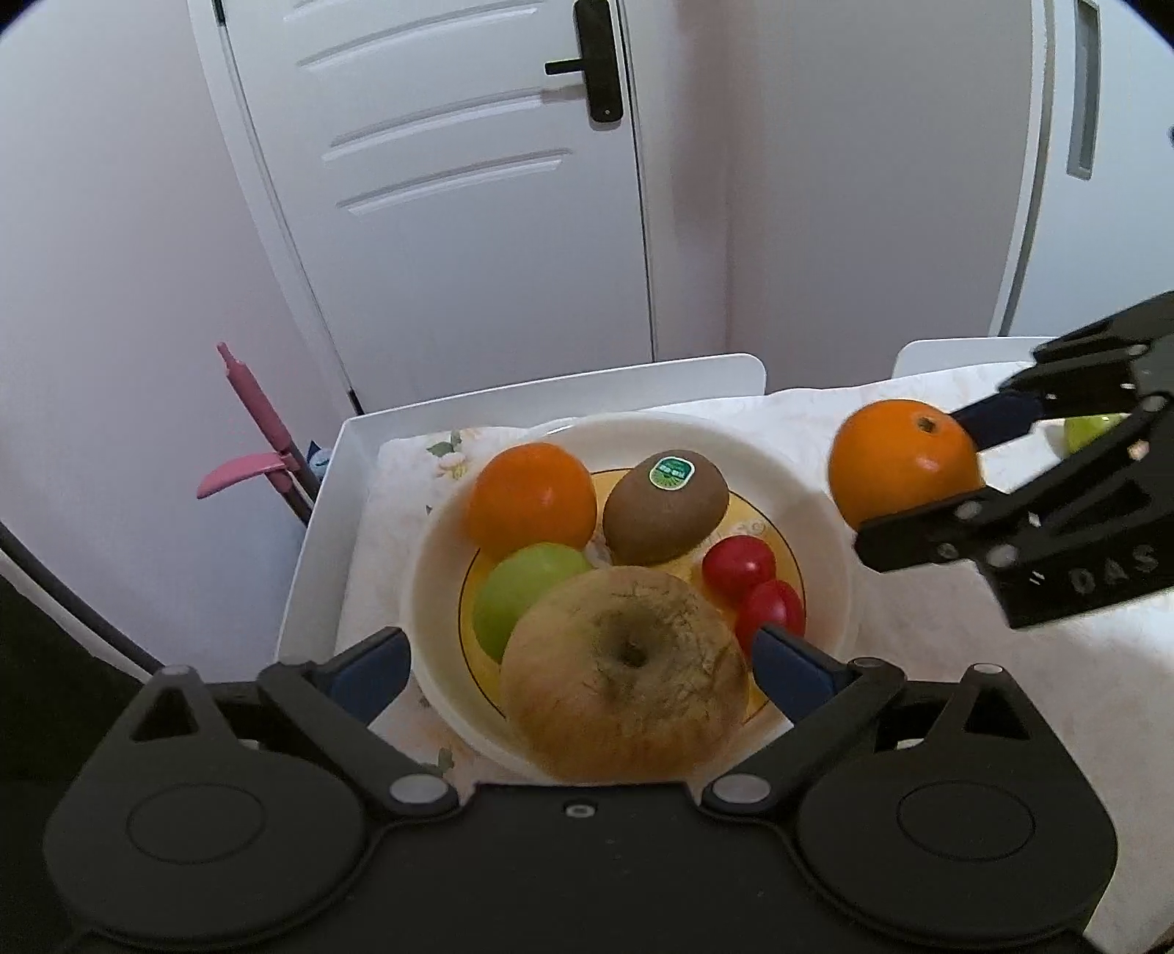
> For a robot that picked up the green fruit at 519,581, which way would it carry it to reach the small orange at 899,455, left or right in the frame?
Right
> Is the kiwi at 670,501 narrow enough for a parallel gripper with a 3.3 centimeters stroke? Yes or no?
No
> For the small orange at 899,455 to reach the kiwi, which depth direction relative to the camera is needed: farther or closer?
Farther
> Which way along the image's horizontal axis does the kiwi need to go to meet the small orange at 899,455? Reply with left or right.
Right
